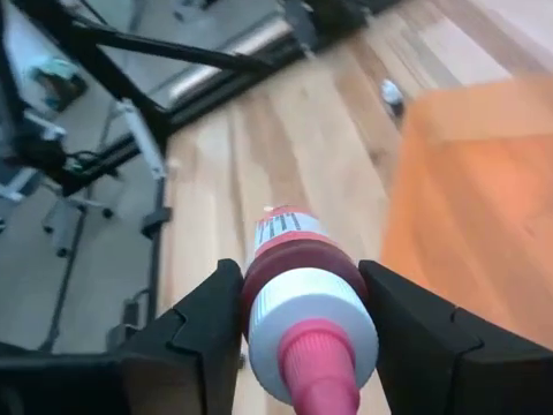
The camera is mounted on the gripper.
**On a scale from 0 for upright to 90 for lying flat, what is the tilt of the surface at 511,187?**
approx. 89°

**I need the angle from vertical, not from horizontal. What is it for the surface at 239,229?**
approx. 90°

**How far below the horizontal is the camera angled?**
approx. 44°

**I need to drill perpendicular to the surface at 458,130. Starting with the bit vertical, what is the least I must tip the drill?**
approx. 87°

